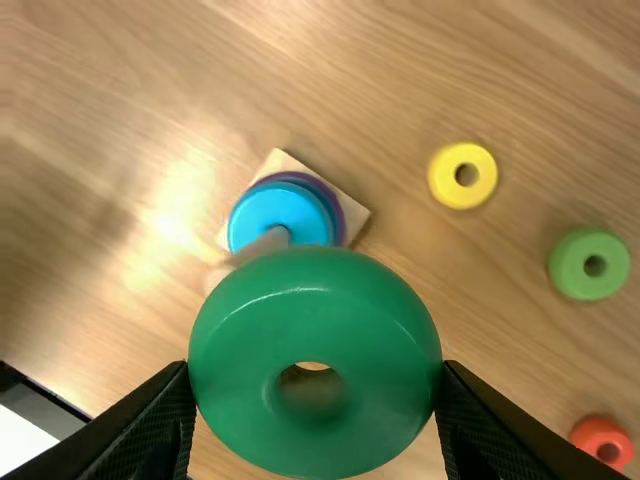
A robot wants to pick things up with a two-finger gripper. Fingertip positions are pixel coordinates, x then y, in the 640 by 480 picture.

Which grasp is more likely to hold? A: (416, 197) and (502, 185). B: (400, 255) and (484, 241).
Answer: A

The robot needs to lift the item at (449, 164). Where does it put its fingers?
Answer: [[456, 131], [459, 221]]

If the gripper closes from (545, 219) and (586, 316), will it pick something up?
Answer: Yes

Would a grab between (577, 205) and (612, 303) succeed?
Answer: Yes

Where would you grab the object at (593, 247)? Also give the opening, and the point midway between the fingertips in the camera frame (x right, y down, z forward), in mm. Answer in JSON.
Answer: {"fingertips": [[561, 307], [600, 214]], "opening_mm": 75, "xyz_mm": [201, 15, 289]}

